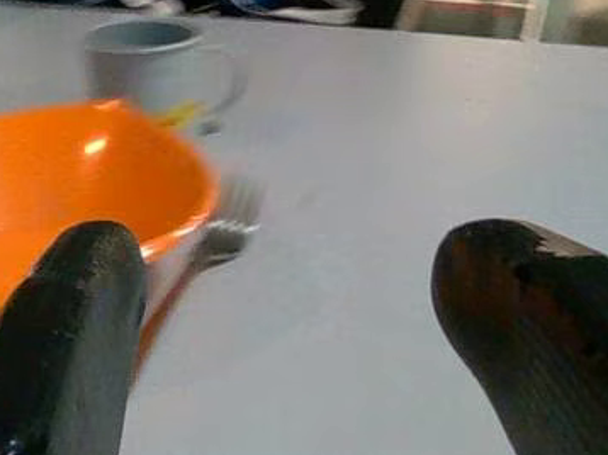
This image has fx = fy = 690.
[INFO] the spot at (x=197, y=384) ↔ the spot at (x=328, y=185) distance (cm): 18.0
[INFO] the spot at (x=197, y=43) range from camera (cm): 43.7
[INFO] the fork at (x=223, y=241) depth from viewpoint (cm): 35.1
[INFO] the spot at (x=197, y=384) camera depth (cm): 26.9
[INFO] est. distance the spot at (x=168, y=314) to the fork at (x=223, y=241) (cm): 5.9
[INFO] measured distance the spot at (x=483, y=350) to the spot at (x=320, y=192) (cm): 31.6
